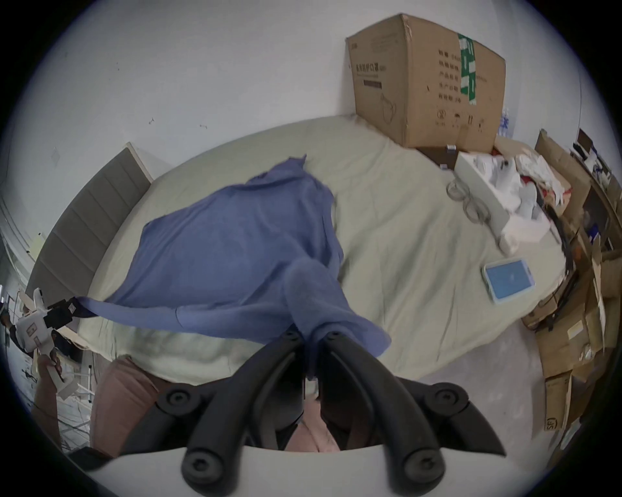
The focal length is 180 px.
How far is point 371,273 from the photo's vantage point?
286mm

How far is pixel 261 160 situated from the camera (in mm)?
615

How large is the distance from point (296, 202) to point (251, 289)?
8.69 inches

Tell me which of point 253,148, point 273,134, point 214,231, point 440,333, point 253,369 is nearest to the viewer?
point 253,369

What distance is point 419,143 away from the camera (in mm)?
525

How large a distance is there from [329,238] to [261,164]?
0.441 m

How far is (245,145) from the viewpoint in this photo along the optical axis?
31.46 inches

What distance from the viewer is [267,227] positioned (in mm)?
379

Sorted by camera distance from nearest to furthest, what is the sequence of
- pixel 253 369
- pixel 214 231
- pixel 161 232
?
1. pixel 253 369
2. pixel 214 231
3. pixel 161 232

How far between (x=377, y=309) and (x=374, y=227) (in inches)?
6.24

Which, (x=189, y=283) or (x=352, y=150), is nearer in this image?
(x=189, y=283)

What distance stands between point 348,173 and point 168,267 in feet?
1.745

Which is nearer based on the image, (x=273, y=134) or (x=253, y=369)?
(x=253, y=369)

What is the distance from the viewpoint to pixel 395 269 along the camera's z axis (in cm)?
28.2

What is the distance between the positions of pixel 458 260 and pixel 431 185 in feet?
0.764

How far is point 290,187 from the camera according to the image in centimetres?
45.4

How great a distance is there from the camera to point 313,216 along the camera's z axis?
1.200 feet

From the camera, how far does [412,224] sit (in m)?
0.330

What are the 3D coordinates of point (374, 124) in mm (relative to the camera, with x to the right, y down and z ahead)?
(303, -596, 716)

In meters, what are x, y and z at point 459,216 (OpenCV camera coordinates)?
(0.334, -0.073, 0.323)

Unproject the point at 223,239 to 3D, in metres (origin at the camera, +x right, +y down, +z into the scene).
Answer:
(-0.201, -0.022, 0.391)

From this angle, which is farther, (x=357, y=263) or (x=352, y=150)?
(x=352, y=150)

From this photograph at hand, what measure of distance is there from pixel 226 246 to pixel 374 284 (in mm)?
305
